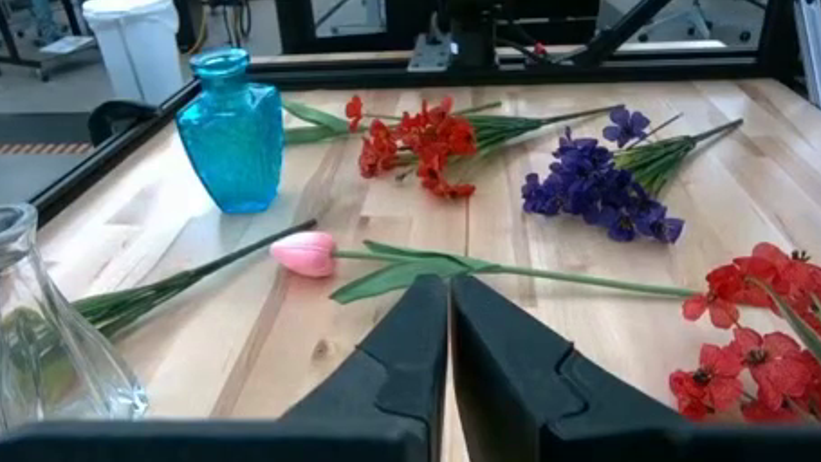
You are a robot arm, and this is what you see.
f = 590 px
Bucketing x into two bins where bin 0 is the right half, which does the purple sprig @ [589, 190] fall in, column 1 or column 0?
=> Column 0
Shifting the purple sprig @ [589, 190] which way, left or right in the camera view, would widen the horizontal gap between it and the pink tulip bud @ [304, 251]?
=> Right
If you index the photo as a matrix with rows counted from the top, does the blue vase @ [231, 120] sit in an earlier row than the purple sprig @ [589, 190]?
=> Yes
